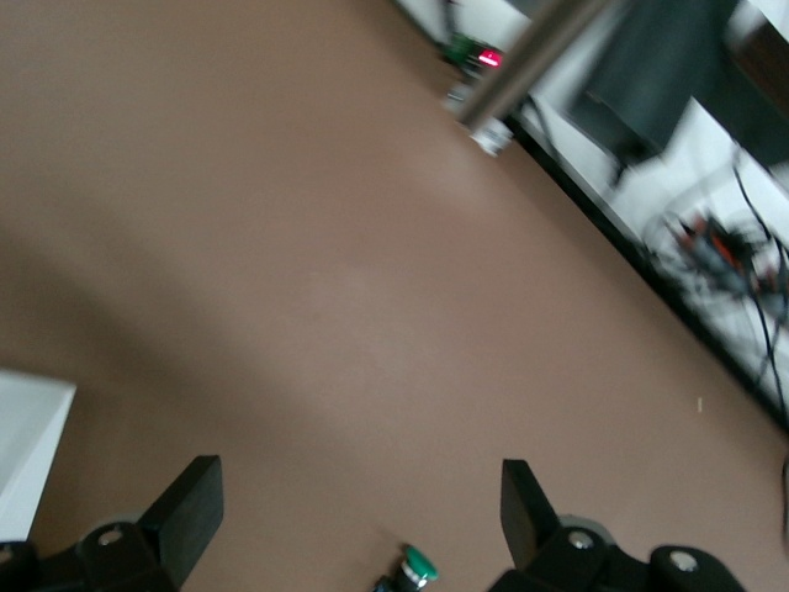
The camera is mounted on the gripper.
- What lateral and vertical jog brings the TCP onto the line toward the green cap @ (419, 566) (millimetres)? Roughly is fine.
- Right 35 mm / down 230 mm
- What's the approach-axis offset to the green cap @ (419, 566) from the fingertips (millimetres)? Roughly is fine.
- Around 265 mm
